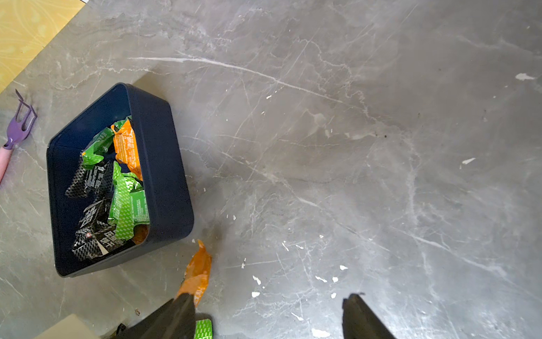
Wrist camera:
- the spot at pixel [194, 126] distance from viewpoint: 30.2 cm
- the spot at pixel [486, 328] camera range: 17.7 cm
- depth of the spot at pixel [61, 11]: 46.5 cm
